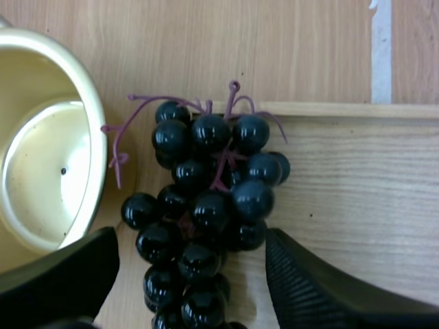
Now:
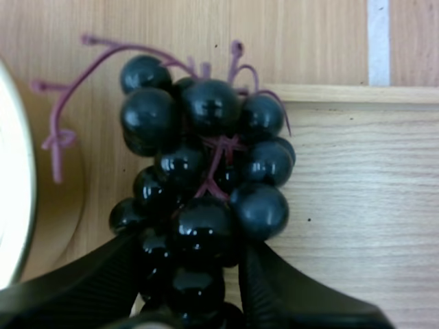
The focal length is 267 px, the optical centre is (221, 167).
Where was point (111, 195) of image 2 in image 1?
[155, 187]
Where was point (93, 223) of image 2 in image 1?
hidden
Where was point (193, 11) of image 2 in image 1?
[226, 48]
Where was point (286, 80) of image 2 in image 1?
[298, 100]
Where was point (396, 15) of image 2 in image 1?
[397, 45]
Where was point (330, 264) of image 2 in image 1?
[328, 255]
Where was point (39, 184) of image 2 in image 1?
[108, 164]
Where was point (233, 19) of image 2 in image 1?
[257, 52]
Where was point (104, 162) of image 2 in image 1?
[152, 161]
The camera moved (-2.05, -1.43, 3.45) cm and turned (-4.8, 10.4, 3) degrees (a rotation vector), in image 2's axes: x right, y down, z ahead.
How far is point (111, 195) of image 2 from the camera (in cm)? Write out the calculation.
Same point in image 1: (155, 187)
Lens distortion: small
Corrected for the turn = (155, 187) rotated by (4.8, -10.4, -3) degrees = (102, 170)
Parallax in y = 170 - 195 = -25 px
Pixels from centre = 170 - 167 = 3 px
Depth = (focal length × move down - pixels from centre × move ahead) / parallax = (267 × (-1.43) - 3 × 3.45) / (-25) = (-381.81 - 10.35) / (-25) = -392.16 / (-25) = 15.7 cm
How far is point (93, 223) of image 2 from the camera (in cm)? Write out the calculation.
Same point in image 1: hidden, so can't triangulate
Estimated depth ≈ 15.6 cm
